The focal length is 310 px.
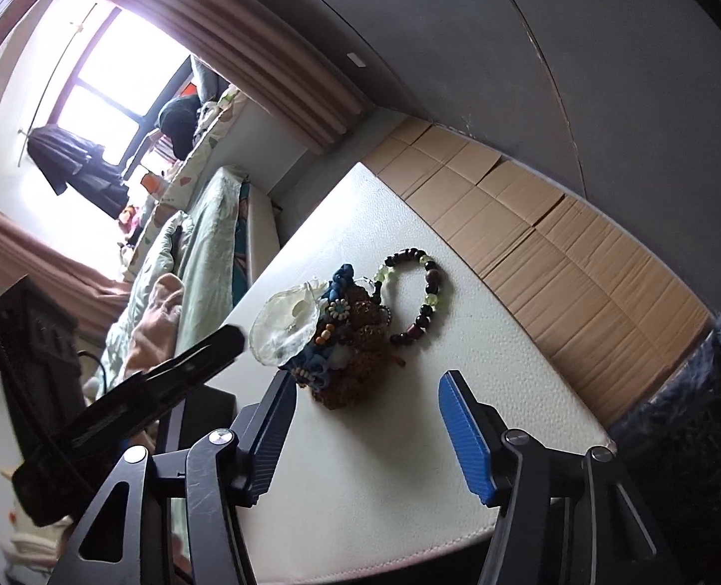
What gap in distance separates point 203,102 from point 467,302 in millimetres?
2118

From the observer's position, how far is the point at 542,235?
0.599 meters

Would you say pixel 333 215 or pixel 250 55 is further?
pixel 250 55

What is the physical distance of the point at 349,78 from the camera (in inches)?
55.87

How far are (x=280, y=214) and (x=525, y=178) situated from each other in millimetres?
1330

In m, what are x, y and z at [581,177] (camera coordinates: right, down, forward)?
(0.466, -0.248, 0.494)

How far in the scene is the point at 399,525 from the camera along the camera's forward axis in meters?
0.131

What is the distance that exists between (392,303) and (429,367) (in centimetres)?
5.8

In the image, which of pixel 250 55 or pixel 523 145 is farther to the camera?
pixel 250 55

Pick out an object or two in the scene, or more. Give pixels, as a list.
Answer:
- bracelet (417, 295)

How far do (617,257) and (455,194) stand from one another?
507 millimetres

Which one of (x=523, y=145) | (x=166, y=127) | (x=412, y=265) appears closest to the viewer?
(x=412, y=265)

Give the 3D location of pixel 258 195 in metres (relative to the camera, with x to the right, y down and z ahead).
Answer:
(-0.551, -0.529, 1.550)

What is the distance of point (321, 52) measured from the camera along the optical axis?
1280mm

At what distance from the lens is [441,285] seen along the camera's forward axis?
187 millimetres

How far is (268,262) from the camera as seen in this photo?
1068 mm

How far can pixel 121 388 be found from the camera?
0.089 m

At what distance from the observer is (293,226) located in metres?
1.493
